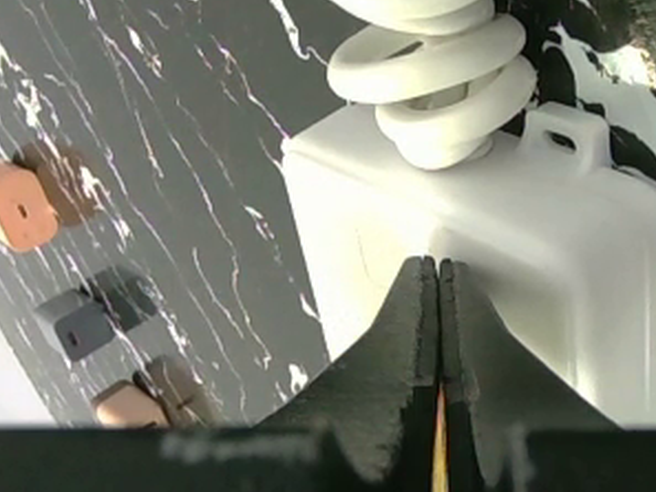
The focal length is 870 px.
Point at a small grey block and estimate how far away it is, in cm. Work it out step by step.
Position in the image: (71, 318)
Edge pixels: (60, 296), (91, 352)
Size in pixels = √((91 − 60)² + (352 − 296)²) = 64 px
Physical size ≈ 3.7 cm
Depth = focal length × physical size / size in pixels = 870 × 3.7 / 64 = 50.3 cm
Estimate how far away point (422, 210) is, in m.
0.15
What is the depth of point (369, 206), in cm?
15.9
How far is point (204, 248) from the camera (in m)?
0.33
